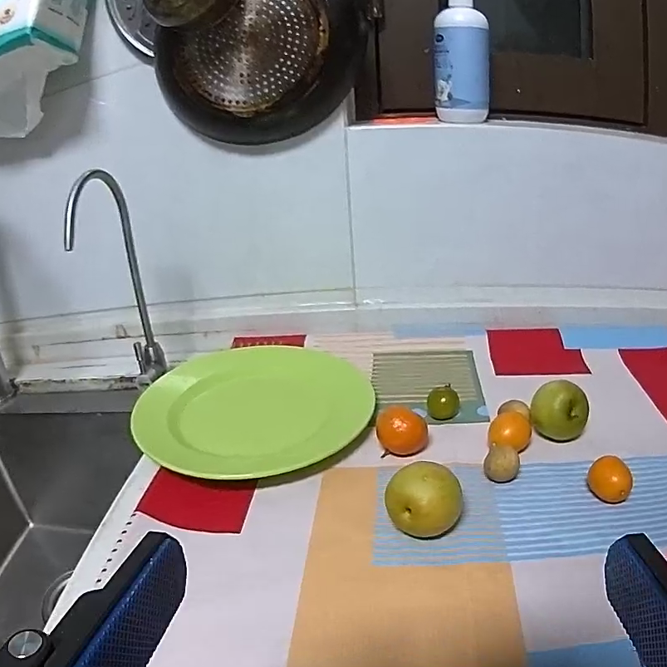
Turn the image a quarter turn counterclockwise. Which of the soap bottle seen at (462, 51) or the yellow-green pear seen at (424, 498) would then be further left?
Answer: the soap bottle
Measuring distance in pixels from the image's bottom edge, which of the soap bottle seen at (462, 51) or the yellow-green pear seen at (424, 498) is closer?
Answer: the yellow-green pear
Suppose the camera faces due south. Is the green apple seen at (558, 410) on the east or west side of the yellow-green pear seen at (424, 498)?
Answer: west
